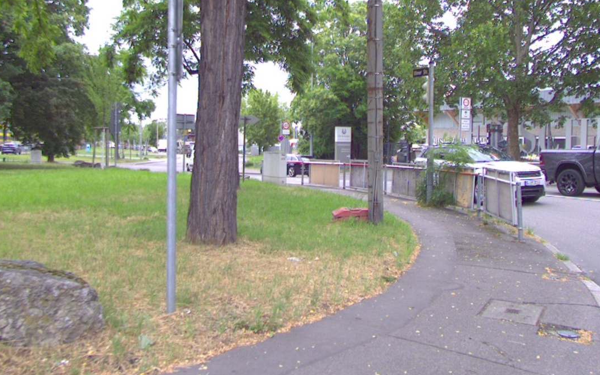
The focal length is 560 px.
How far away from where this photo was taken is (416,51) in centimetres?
3595

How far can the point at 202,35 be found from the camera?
6.94m

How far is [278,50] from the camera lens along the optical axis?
1618cm

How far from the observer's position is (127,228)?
27.7 ft

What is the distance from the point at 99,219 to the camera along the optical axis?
9.38m

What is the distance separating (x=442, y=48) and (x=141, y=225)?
27.6m

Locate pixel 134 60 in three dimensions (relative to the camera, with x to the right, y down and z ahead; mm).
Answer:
(-4953, -3666, 16255)

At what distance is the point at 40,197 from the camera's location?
11985mm

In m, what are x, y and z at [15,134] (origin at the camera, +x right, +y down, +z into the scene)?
(-16.01, -2.84, 30.18)

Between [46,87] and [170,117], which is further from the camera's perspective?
[46,87]

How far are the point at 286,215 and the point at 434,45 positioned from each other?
91.6 ft

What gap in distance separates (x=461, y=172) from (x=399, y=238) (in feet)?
17.0

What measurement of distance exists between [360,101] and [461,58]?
42.4 feet

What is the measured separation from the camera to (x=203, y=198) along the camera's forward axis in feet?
24.4

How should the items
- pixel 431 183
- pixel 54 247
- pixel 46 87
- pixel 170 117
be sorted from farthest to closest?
pixel 46 87, pixel 431 183, pixel 54 247, pixel 170 117

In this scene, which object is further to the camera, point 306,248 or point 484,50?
point 484,50

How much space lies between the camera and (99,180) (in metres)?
17.1

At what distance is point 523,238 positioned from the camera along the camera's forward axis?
9776 millimetres

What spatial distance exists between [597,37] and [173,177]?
34.8 m

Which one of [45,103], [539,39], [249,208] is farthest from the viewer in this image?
[539,39]

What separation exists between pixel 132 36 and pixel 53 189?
4.30m

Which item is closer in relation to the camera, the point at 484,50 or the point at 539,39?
the point at 484,50

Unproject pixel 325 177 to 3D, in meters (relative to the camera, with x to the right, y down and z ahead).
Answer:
(0.92, -0.35, 20.75)
